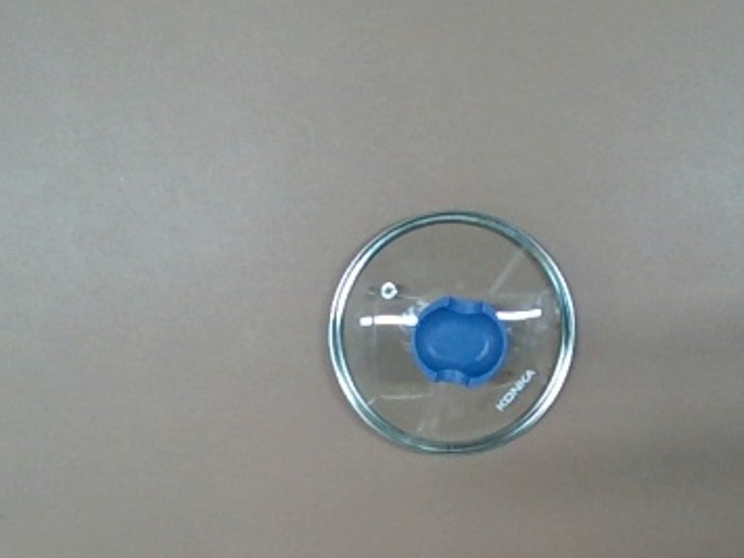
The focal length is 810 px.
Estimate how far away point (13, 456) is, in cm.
58.4
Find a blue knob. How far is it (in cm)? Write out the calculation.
Location: (458, 333)
Endpoints: (415, 335), (506, 347)
Size in the image = sqrt((506 - 415)^2 + (347 - 335)^2) = 92 px
Physical size ≈ 5.9 cm
Depth = focal length * physical size / size in the image = 810 * 5.9 / 92 = 51.9 cm
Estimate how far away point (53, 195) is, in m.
0.555
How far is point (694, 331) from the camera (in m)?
0.585
